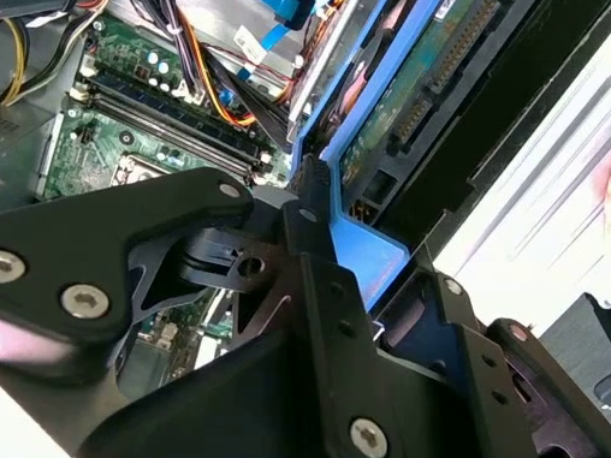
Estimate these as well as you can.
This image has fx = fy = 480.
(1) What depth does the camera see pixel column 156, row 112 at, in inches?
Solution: roughly 14.5 inches
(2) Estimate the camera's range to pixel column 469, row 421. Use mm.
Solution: roughly 79 millimetres
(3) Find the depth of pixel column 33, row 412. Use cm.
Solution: roughly 6.2 centimetres
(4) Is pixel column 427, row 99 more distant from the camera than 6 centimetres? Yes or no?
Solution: yes
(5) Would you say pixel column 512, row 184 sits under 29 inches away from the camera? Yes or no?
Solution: yes
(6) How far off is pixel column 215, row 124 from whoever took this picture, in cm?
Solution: roughly 37.4 centimetres
